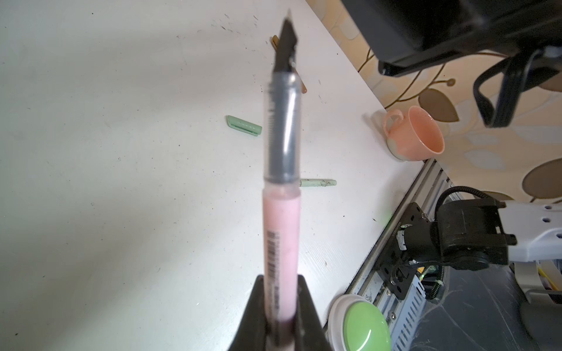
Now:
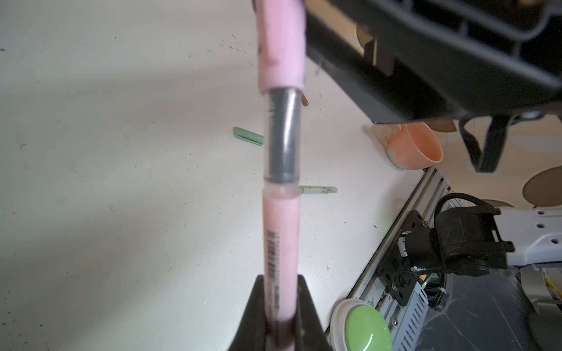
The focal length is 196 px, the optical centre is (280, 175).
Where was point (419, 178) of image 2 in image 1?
[419, 169]
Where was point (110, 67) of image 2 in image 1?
[87, 47]
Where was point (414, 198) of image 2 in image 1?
[414, 190]
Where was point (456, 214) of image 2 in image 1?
[459, 206]
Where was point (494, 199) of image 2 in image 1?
[494, 190]
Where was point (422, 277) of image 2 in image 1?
[420, 270]
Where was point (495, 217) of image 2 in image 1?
[500, 210]
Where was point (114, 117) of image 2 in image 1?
[94, 104]
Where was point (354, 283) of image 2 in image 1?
[353, 279]
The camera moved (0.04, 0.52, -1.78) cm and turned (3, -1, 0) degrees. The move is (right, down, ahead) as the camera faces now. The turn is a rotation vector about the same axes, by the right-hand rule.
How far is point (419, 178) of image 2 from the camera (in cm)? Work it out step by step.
Same point in image 1: (419, 169)
Lens distortion: small
With the camera's turn undone = (419, 169) rotated by (-3, 1, 0) degrees = (424, 179)
Parallax in x = 424 - 419 = 5 px, too small to triangulate
Depth ≈ 52.6 cm
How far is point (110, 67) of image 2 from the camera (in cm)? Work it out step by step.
Same point in image 1: (87, 47)
Lens distortion: small, but non-square pixels can throw off triangulation
Depth ≈ 29.6 cm
